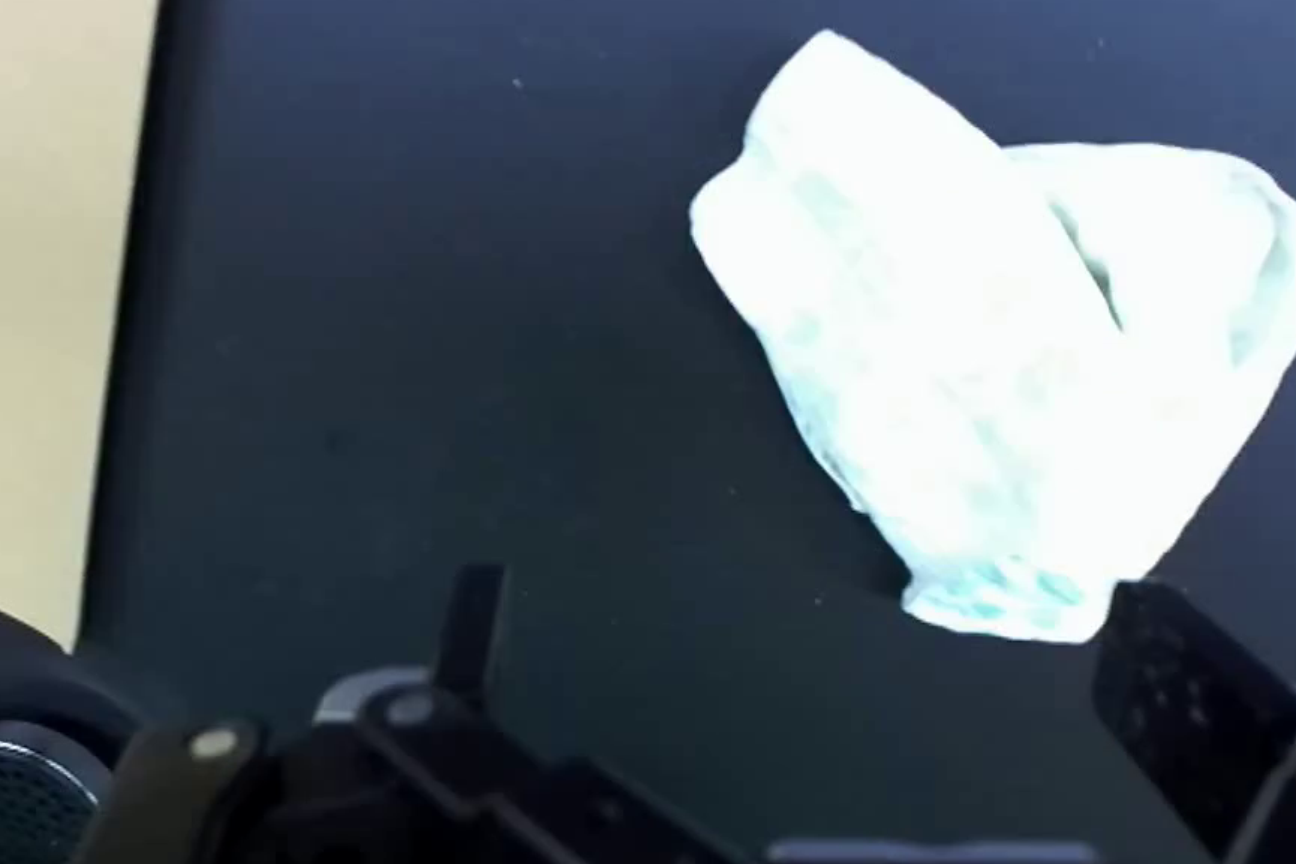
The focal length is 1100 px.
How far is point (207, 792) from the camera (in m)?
0.100
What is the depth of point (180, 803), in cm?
9.8
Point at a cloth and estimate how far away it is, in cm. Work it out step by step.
Location: (1028, 310)
Edge pixels: (732, 163), (1218, 477)
Size in the image = √((1218 - 732)² + (477 - 163)²) = 579 px
Real size ≈ 17.6 cm
Depth = focal length × real size / size in the image = 1100 × 17.6 / 579 = 33.4 cm
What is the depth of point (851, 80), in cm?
31.4
